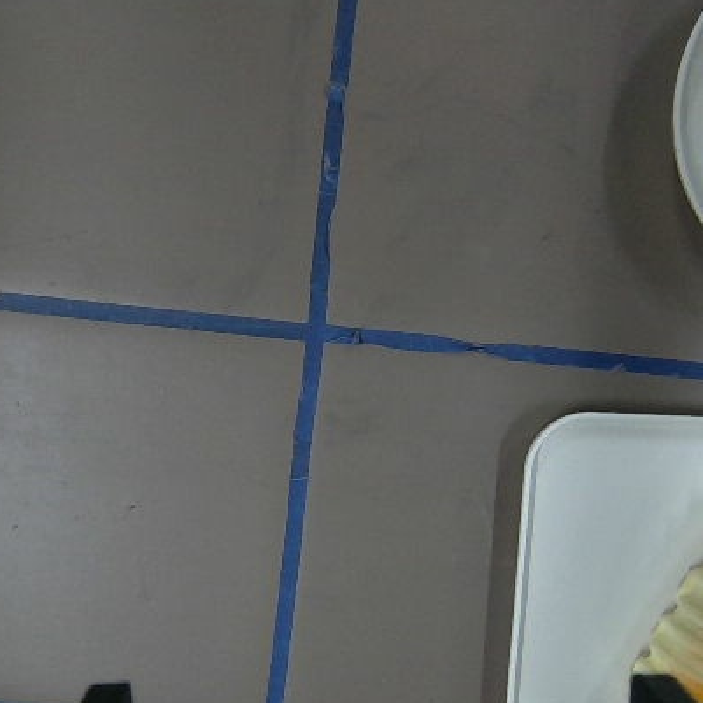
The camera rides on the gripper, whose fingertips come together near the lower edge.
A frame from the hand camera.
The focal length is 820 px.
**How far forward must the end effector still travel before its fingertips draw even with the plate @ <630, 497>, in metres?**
0.32 m in the pointing direction.

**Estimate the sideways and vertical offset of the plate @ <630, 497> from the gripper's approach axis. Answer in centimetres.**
Shift 17 cm to the right and 3 cm down.

